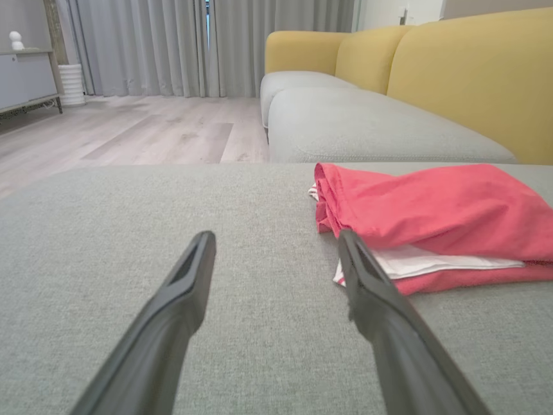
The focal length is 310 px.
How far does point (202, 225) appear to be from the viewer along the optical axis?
30.4cm

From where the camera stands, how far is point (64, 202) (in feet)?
1.177

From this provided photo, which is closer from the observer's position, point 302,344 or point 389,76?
point 302,344

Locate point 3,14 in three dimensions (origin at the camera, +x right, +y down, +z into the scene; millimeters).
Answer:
(-2074, -1472, 2282)

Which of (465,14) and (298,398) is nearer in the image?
(298,398)

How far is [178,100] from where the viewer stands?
10.748ft

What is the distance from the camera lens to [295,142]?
30.00 inches

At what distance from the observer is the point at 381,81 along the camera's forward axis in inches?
66.04

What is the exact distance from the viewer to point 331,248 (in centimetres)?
27.3

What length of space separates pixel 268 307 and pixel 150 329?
0.522 ft

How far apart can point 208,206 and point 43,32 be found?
3.474 meters

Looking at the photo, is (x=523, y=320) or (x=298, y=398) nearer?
(x=298, y=398)

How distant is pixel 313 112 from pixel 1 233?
0.839 metres

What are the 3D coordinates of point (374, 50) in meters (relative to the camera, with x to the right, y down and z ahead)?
(0.551, -0.883, 1.767)

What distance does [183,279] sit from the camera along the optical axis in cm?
8.2

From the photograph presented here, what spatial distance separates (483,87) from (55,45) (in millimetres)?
3308

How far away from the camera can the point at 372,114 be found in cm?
90.8

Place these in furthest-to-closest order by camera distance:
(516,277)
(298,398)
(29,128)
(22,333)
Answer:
(29,128) > (516,277) > (22,333) > (298,398)

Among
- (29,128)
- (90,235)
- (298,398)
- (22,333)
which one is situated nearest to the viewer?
(298,398)

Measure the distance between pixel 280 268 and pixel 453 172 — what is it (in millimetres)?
193

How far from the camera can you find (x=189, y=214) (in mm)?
321

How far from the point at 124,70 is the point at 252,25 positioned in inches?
58.12

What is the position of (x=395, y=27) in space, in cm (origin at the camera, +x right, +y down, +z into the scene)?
(63.2, -95.8, 167.0)
